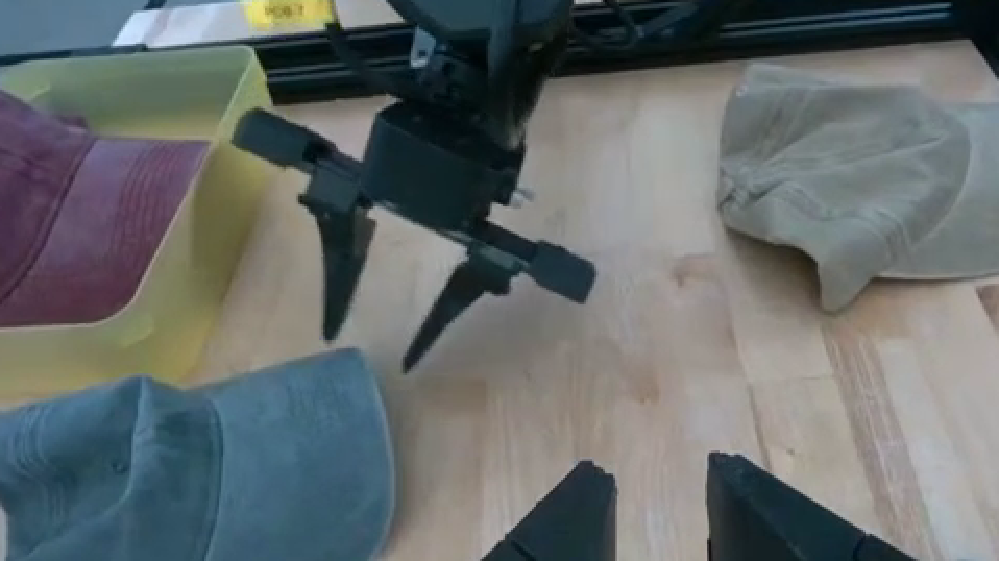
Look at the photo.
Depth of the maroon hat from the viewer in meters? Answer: It's about 0.384 m away.
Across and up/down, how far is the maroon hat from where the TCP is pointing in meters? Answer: Translate 0.322 m to the left and 0.007 m up.
